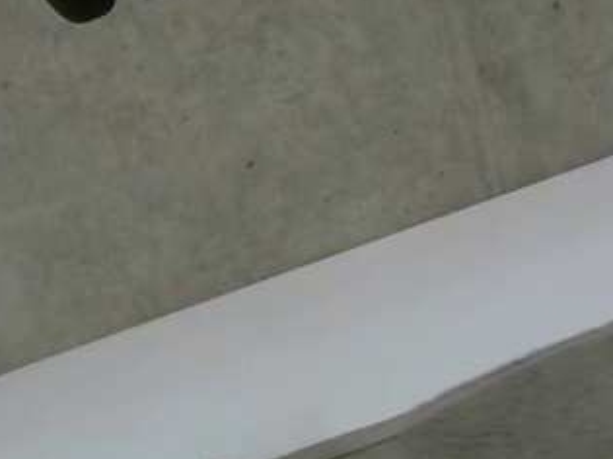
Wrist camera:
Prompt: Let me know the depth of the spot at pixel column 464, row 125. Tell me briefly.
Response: In camera coordinates, the spot at pixel column 464, row 125 has a depth of 67.8 cm.

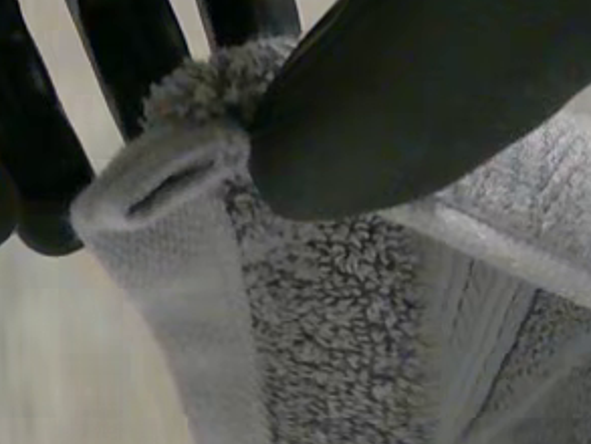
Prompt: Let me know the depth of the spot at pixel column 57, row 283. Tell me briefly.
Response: In camera coordinates, the spot at pixel column 57, row 283 has a depth of 53.4 cm.

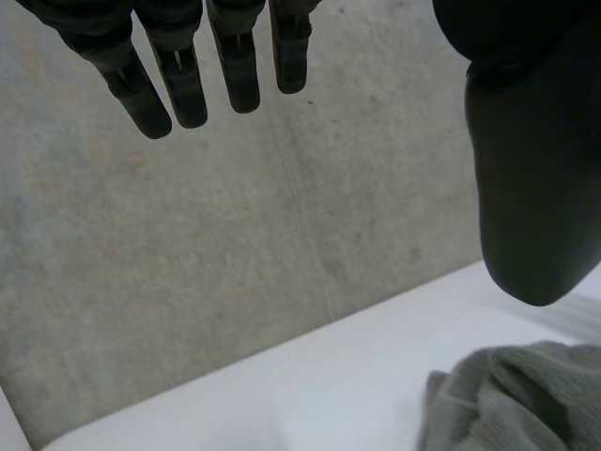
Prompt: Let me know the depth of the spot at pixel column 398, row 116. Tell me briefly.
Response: In camera coordinates, the spot at pixel column 398, row 116 has a depth of 74.1 cm.

